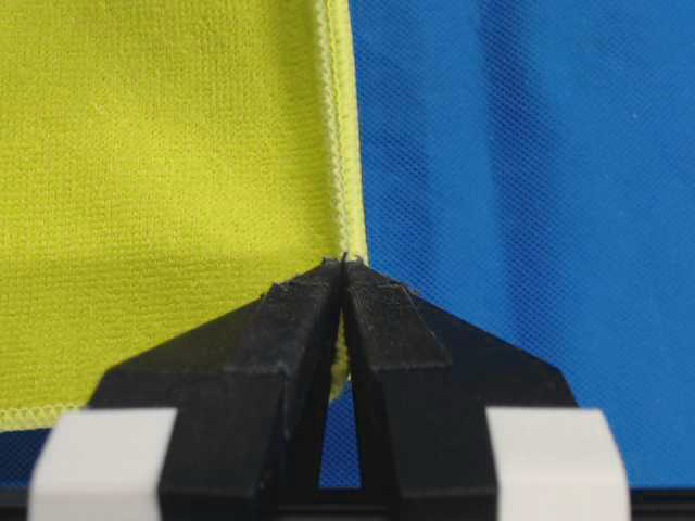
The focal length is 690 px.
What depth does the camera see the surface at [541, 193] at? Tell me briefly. Roughly 173 mm from the viewpoint.
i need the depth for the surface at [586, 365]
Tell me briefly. Roughly 170 mm.
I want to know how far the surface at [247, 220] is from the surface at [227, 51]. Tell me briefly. Estimated: 44 mm.
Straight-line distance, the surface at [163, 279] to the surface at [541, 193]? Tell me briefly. Around 97 mm, point to point.
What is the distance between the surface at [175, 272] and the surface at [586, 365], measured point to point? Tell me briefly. 105 mm
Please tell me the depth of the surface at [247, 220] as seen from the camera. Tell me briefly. 174 mm.
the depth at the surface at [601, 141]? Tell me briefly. Roughly 176 mm from the viewpoint.
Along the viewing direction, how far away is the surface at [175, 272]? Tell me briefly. Maybe 173 mm.
